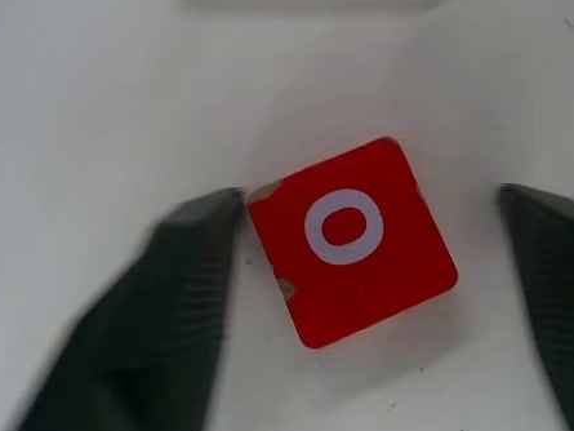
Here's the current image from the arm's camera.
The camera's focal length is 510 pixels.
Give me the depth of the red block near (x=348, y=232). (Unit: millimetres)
92 mm
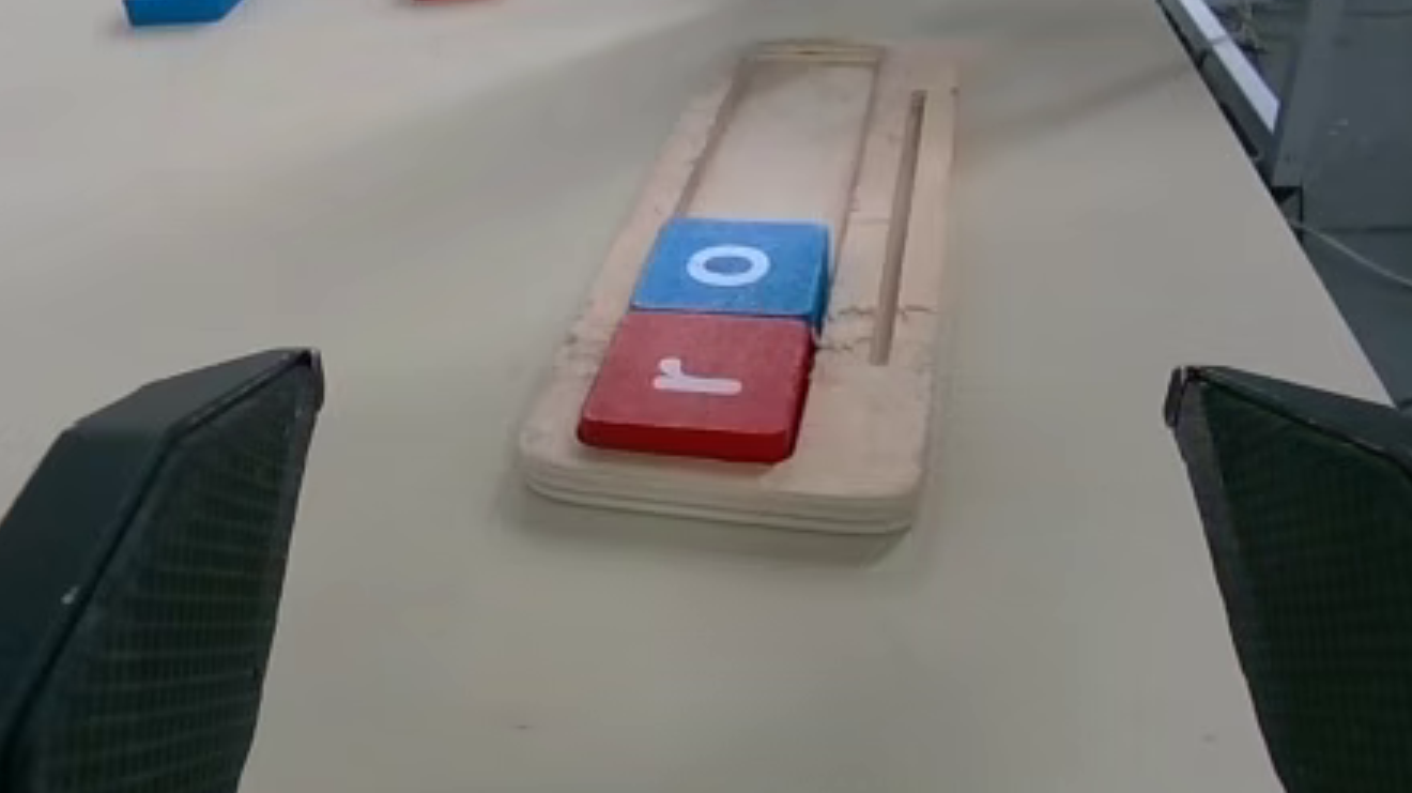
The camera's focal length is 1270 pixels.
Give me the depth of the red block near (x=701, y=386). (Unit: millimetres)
188 mm
